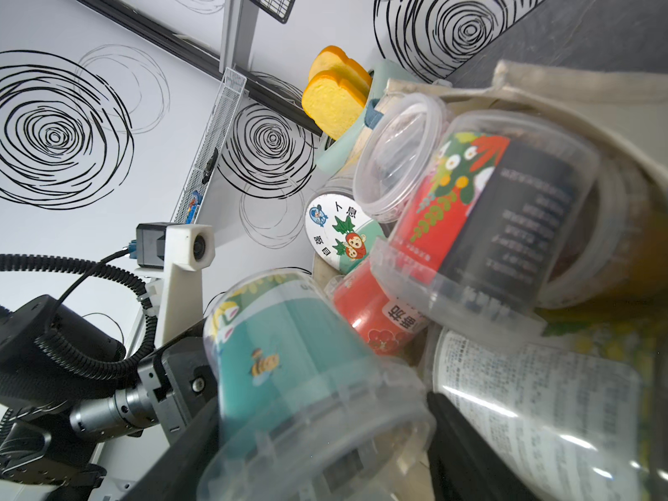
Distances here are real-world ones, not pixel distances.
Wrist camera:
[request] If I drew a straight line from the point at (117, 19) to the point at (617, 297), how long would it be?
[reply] 981 mm
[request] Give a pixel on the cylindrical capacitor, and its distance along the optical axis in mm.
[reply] This photo doesn't show any cylindrical capacitor.
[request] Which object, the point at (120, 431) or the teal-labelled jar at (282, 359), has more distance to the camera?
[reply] the point at (120, 431)
